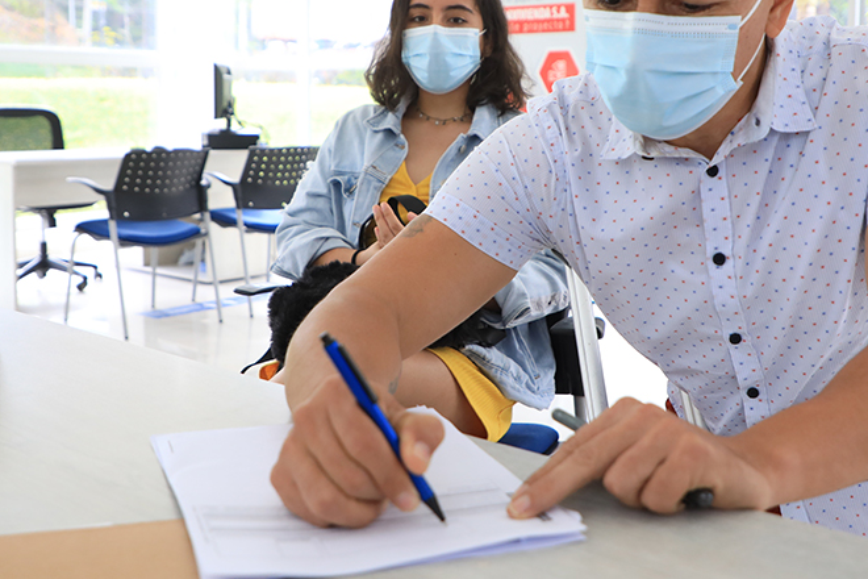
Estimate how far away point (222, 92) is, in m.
5.730
